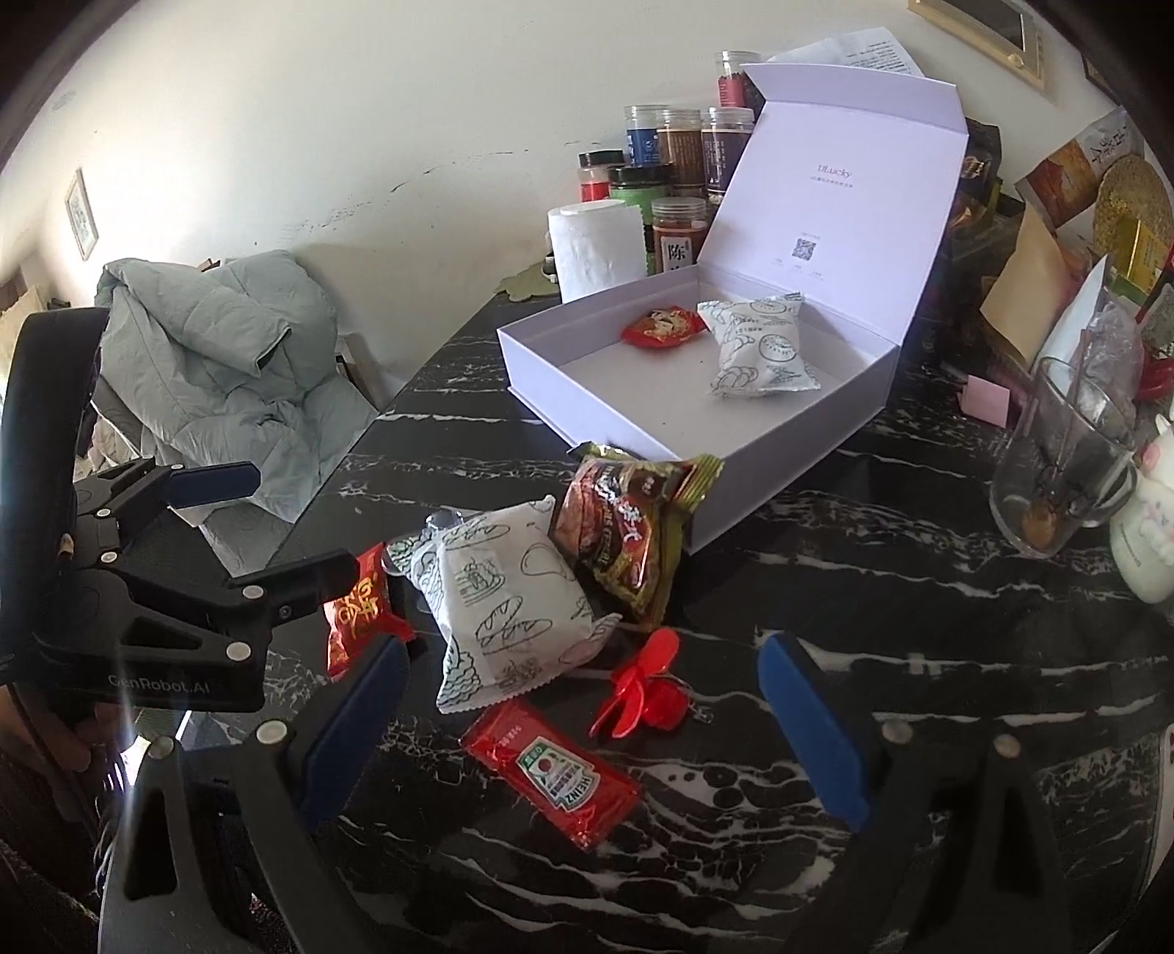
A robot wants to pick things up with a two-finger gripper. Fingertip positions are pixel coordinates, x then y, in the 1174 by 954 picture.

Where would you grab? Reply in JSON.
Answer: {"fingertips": [[611, 665], [684, 704]]}

